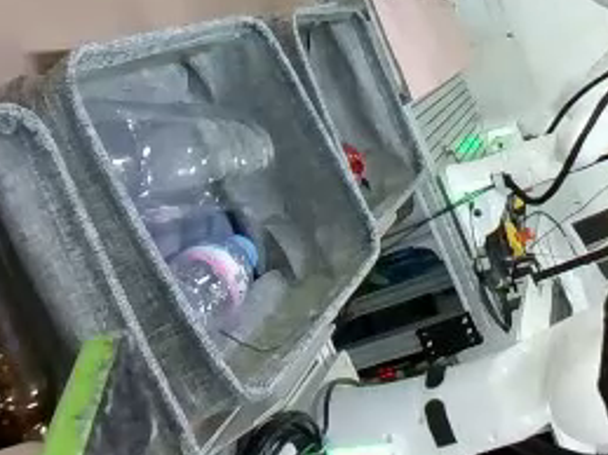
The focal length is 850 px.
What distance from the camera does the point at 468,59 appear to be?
3028 mm

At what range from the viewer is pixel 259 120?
0.704 metres

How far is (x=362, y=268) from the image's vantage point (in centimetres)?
65.5

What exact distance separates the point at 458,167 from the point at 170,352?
1981 mm

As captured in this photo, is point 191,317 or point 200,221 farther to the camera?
point 200,221

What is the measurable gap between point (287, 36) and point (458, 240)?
1.468m

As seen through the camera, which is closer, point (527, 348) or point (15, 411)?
point (15, 411)

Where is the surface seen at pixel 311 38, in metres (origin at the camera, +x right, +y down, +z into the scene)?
(0.008, -0.226, 1.004)

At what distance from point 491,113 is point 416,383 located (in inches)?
99.28

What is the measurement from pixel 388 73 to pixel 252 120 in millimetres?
356

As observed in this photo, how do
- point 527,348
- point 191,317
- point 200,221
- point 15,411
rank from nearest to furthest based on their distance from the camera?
point 15,411 < point 191,317 < point 200,221 < point 527,348

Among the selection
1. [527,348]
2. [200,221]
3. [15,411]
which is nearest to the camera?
[15,411]

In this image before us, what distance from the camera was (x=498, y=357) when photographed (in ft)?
3.204

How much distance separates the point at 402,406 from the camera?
0.984 m

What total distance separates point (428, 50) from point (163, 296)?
6.855 feet

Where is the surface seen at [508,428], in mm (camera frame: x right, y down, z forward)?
(228, 232, 934)

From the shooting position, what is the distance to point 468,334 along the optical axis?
7.557 ft

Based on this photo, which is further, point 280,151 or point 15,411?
point 280,151

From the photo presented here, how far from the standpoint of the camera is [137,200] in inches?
23.59

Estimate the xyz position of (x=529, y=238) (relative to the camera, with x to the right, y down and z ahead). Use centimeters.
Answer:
(71.3, 4.3, 264.7)

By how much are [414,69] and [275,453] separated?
1458 mm

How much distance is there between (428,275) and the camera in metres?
2.382

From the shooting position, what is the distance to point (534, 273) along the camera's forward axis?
8.412ft
